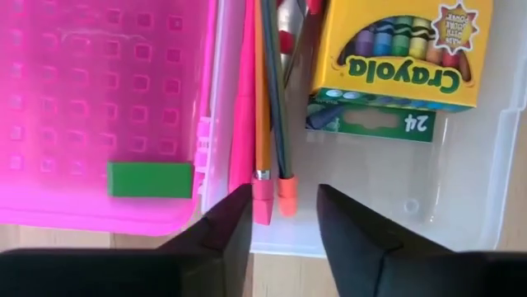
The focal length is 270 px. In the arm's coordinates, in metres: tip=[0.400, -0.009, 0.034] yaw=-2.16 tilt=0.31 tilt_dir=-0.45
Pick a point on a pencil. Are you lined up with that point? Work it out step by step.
Pencil: at (262, 181)
Going straight down, the gripper lands at: (288, 190)
Error right in the image ≈ -0.013 m
Error up in the image ≈ 0.003 m
Image right, in the arm's axes = (cos(yaw), sin(yaw)) = (cos(-2.16), sin(-2.16)) = (-0.556, -0.831)
Image up, in the arm's axes = (-sin(yaw), cos(yaw)) = (0.831, -0.556)
Move = error right · image right + error up · image up = -0.013 · (-0.556, -0.831) + 0.003 · (0.831, -0.556) = (0.010, 0.009) m
Target = tip + move = (0.400, -0.009) + (0.010, 0.009) = (0.410, 0.000) m
Distance to move = √(0.010² + 0.009²) = 0.013 m
Lined up (within 0.02 m)? 0.013 < 0.02, so yes
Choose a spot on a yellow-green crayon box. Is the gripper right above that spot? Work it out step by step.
Yellow-green crayon box: at (401, 50)
Going straight down, the gripper lands at: (288, 190)
Error right in the image ≈ 0.049 m
Error up in the image ≈ 0.062 m
Image right, in the arm's axes = (cos(yaw), sin(yaw)) = (cos(-2.16), sin(-2.16)) = (-0.556, -0.831)
Image up, in the arm's axes = (-sin(yaw), cos(yaw)) = (0.831, -0.556)
Move = error right · image right + error up · image up = 0.049 · (-0.556, -0.831) + 0.062 · (0.831, -0.556) = (0.024, -0.075) m
Target = tip + move = (0.400, -0.009) + (0.024, -0.075) = (0.424, -0.084) m
Distance to move = √(0.024² + (-0.075)²) = 0.079 m
Lined up (within 0.02 m)? 0.079 ≥ 0.02, so no
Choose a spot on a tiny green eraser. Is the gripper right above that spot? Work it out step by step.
Tiny green eraser: at (137, 178)
Going straight down, the gripper lands at: (288, 190)
Error right in the image ≈ -0.082 m
Error up in the image ≈ 0.003 m
Image right, in the arm's axes = (cos(yaw), sin(yaw)) = (cos(-2.16), sin(-2.16)) = (-0.556, -0.831)
Image up, in the arm's axes = (-sin(yaw), cos(yaw)) = (0.831, -0.556)
Move = error right · image right + error up · image up = -0.082 · (-0.556, -0.831) + 0.003 · (0.831, -0.556) = (0.048, 0.066) m
Target = tip + move = (0.400, -0.009) + (0.048, 0.066) = (0.448, 0.057) m
Distance to move = √(0.048² + 0.066²) = 0.082 m
Lined up (within 0.02 m)? 0.082 ≥ 0.02, so no
